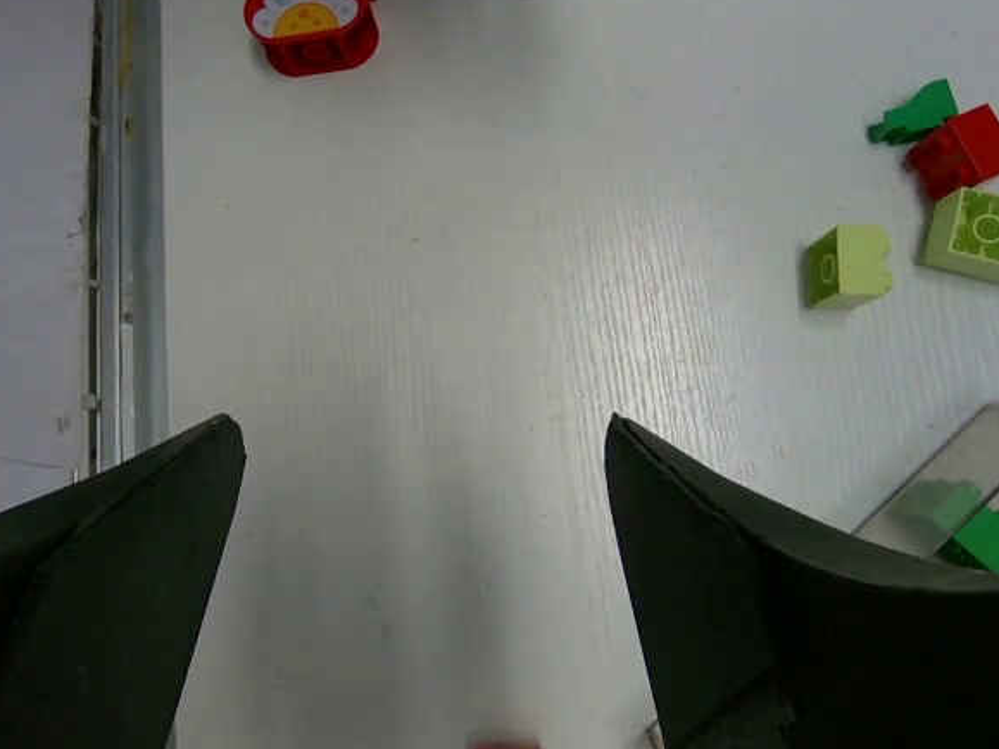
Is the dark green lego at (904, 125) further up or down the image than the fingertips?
Up
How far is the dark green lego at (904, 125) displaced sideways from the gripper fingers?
8.6 inches to the right
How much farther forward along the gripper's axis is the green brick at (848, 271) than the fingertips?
Approx. 5.2 inches
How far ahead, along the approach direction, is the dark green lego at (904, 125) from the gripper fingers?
Approx. 8.0 inches
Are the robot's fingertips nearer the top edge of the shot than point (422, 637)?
Yes
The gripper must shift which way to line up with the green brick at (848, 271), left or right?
Right
